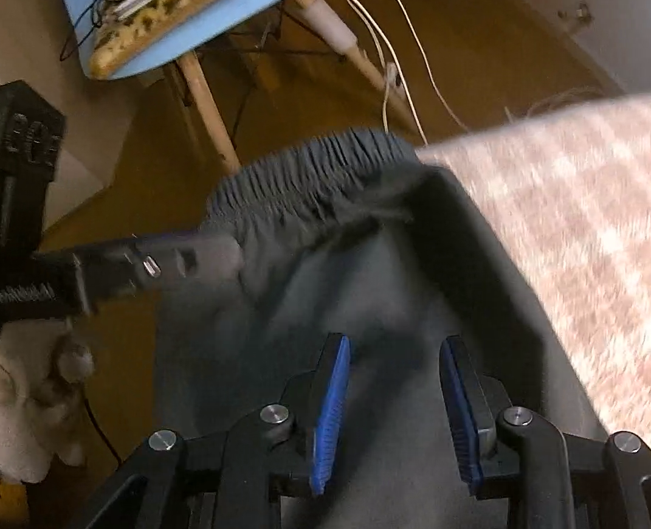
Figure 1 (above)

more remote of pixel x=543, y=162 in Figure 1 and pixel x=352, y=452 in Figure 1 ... pixel x=543, y=162 in Figure 1
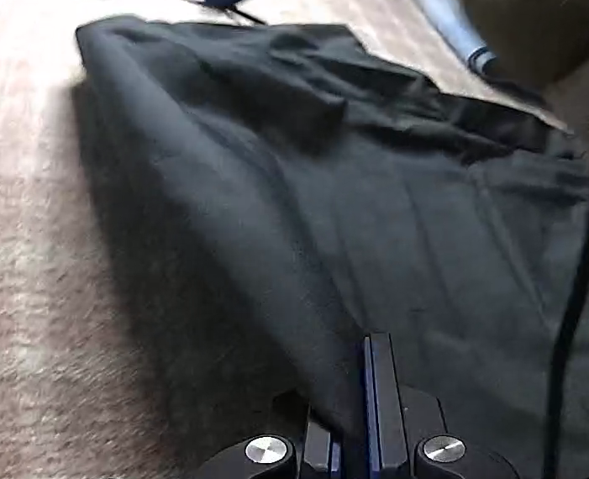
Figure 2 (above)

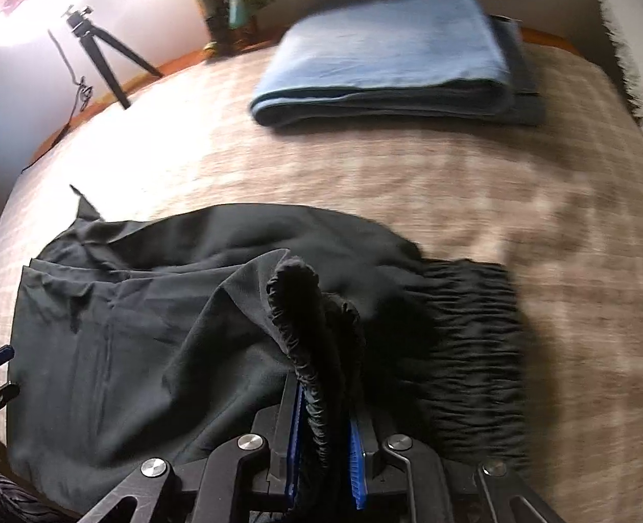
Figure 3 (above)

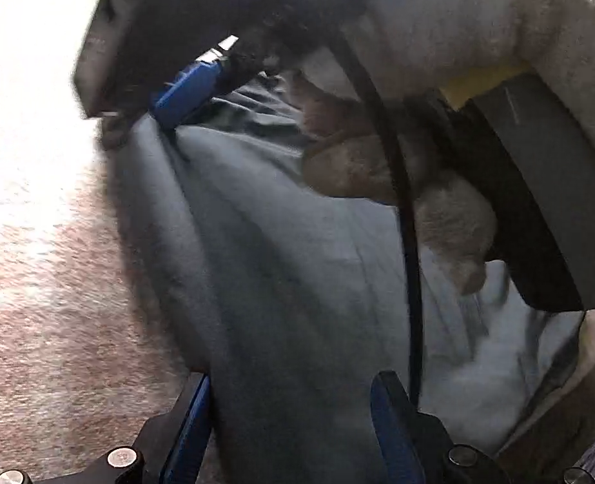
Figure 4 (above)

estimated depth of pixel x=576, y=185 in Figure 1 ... 5.6 in
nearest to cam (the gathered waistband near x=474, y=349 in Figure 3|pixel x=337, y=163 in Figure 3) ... the gathered waistband near x=474, y=349 in Figure 3
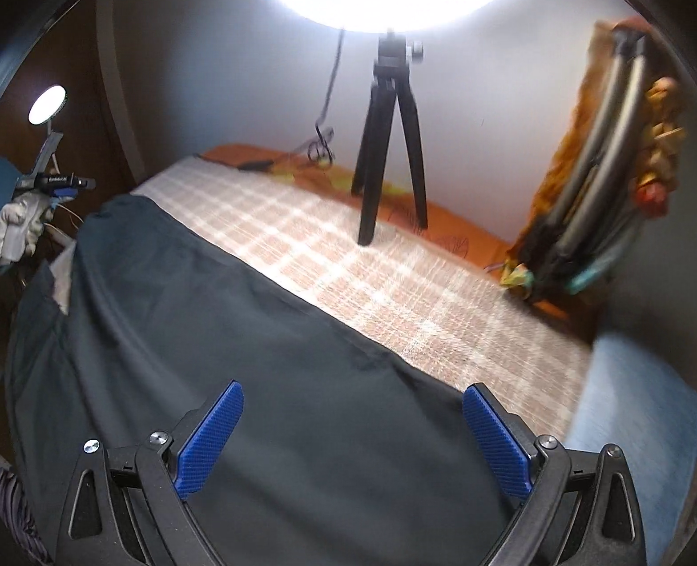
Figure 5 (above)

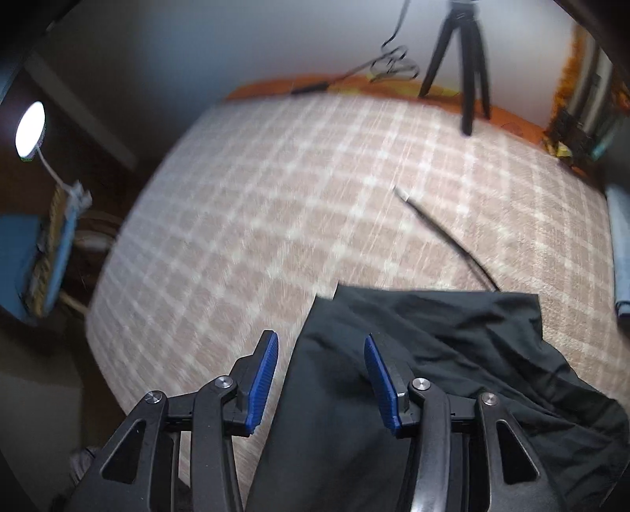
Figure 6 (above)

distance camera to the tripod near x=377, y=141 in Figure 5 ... 9.2 in
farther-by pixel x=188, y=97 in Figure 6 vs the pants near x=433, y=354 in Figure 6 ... 14.1 in
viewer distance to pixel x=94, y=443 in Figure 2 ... 5.2 in
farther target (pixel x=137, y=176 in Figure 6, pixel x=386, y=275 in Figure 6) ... pixel x=137, y=176 in Figure 6
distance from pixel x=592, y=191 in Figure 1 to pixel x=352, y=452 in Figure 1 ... 6.1 in
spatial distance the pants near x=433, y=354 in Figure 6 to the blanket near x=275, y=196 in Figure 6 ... 7.1 in
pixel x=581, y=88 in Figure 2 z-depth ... 3.0 in
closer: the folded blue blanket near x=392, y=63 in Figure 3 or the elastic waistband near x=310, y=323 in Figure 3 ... the elastic waistband
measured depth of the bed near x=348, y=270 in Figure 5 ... 10.0 in
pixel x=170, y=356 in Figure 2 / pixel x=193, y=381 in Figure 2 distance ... 0.4 in
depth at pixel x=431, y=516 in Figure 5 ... 4.6 in
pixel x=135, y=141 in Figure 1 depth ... 45.3 in
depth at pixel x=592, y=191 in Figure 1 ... 5.5 in
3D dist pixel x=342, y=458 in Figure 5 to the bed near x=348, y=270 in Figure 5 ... 6.4 in
